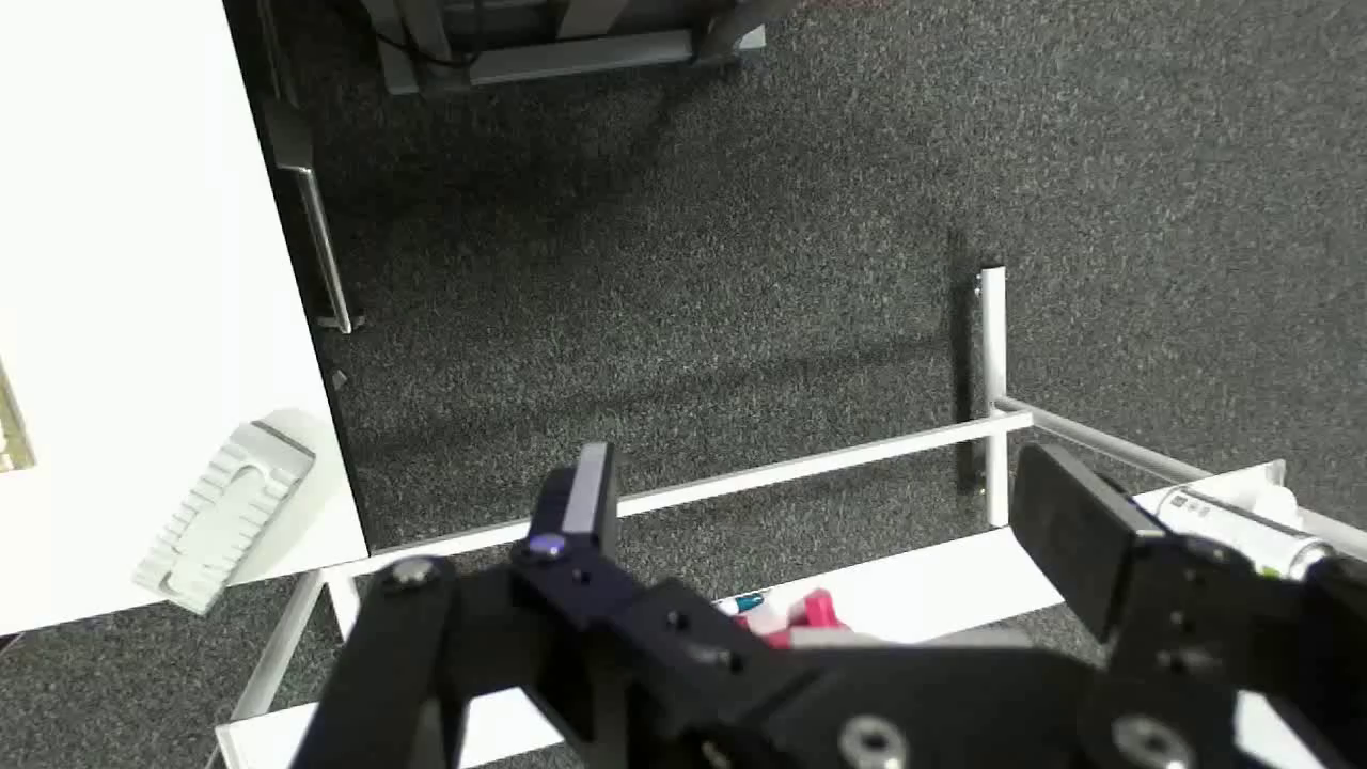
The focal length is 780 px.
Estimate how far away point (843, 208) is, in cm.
141.2
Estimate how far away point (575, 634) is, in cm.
10.2
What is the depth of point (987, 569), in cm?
72.5
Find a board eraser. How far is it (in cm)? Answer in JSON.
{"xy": [244, 487], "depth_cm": 50.9}
